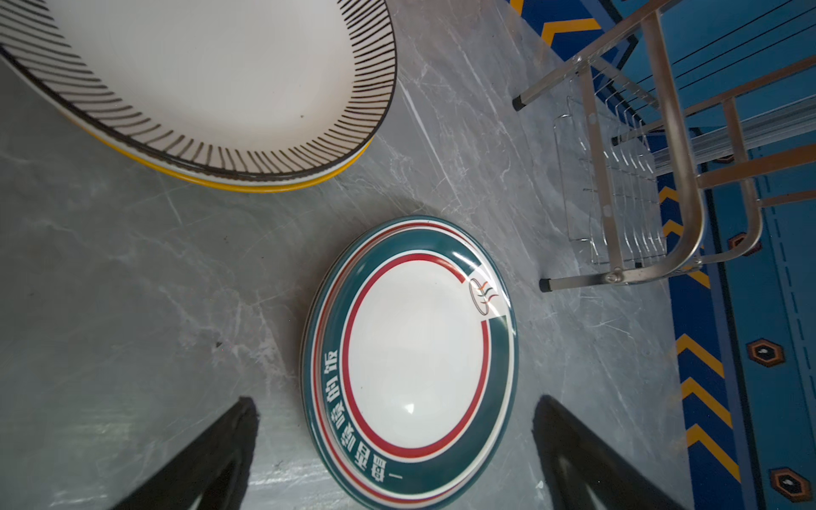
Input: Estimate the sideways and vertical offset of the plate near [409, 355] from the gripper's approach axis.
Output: Right: 0.8 centimeters; down: 8.2 centimeters
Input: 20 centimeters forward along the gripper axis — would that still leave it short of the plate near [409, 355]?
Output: Nope
